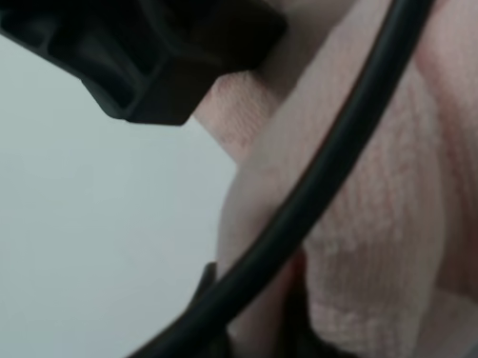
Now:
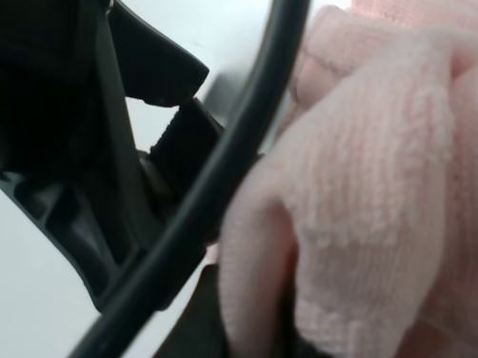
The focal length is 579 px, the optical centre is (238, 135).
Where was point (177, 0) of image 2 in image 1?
out of view
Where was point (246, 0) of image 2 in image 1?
out of view
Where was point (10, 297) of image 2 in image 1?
out of view
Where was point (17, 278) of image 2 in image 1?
out of view
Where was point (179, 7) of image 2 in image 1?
out of view
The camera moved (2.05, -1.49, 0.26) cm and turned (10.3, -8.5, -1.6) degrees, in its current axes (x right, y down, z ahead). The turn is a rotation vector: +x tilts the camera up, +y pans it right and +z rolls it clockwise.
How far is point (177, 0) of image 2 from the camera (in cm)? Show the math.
Same point in image 1: out of view, so can't triangulate
Depth ≈ 25.5 cm
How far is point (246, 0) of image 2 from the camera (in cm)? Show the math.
Same point in image 1: out of view, so can't triangulate
Depth ≈ 22.2 cm
